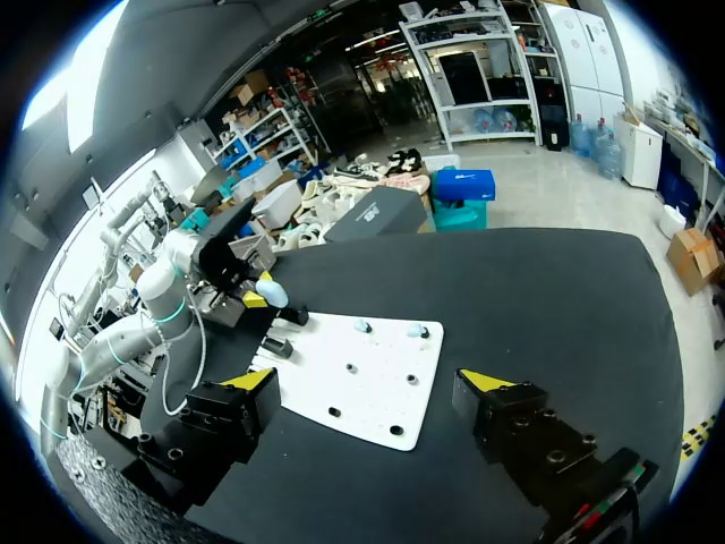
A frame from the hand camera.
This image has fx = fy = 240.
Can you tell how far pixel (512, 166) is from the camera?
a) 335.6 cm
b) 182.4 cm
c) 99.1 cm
b
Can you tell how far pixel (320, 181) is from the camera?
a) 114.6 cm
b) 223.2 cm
a
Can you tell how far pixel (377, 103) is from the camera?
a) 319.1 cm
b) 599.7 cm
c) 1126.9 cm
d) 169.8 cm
a
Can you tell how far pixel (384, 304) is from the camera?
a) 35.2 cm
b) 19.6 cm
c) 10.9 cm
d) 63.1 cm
a
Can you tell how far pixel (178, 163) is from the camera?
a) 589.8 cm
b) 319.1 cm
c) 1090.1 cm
b
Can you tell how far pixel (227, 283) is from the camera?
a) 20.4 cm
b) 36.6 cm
b
